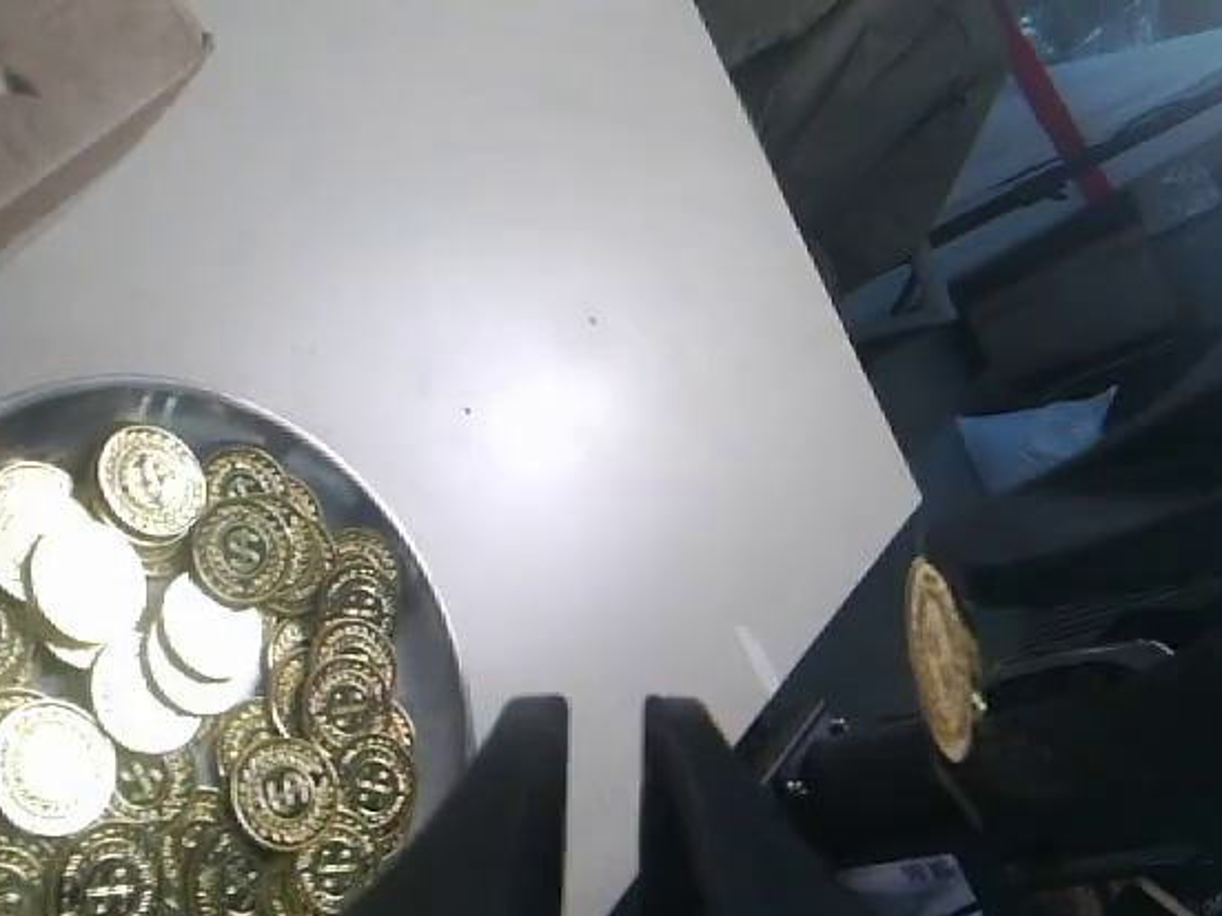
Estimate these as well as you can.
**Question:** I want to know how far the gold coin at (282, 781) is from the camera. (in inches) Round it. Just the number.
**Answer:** 13

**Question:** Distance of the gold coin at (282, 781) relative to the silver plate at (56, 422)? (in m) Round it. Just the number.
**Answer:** 0.12

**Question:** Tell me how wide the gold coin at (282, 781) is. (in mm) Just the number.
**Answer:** 33

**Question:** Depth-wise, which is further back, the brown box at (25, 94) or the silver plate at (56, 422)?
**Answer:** silver plate

